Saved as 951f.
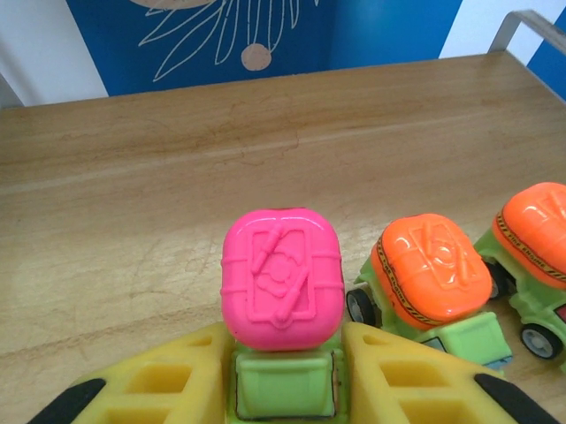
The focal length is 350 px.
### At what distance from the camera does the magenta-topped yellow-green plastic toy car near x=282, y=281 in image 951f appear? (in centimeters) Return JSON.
{"answer_cm": 7.0}

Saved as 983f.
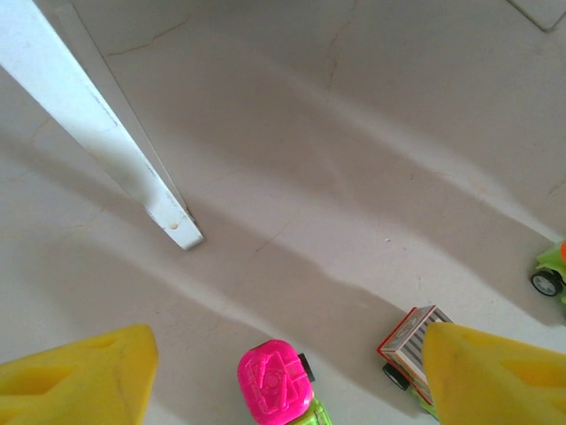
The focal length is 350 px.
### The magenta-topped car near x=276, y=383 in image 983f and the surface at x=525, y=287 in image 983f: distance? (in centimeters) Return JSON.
{"answer_cm": 13.7}

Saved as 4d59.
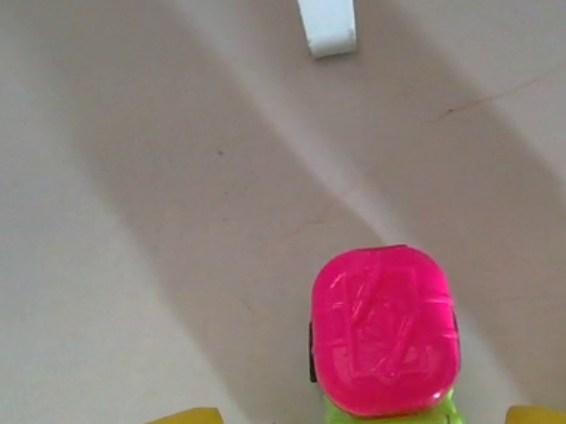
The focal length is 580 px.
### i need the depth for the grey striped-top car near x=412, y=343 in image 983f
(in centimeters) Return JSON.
{"answer_cm": 13.2}

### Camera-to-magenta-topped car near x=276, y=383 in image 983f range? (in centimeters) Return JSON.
{"answer_cm": 12.9}

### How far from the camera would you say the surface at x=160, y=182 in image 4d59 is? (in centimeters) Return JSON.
{"answer_cm": 14.7}

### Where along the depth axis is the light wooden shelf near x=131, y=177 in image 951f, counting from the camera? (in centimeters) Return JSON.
{"answer_cm": 14.8}

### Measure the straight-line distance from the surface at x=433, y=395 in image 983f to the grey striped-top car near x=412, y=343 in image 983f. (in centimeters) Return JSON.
{"answer_cm": 4.5}

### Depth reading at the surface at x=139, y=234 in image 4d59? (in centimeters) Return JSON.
{"answer_cm": 14.4}

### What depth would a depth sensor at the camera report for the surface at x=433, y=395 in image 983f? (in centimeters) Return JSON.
{"answer_cm": 8.9}

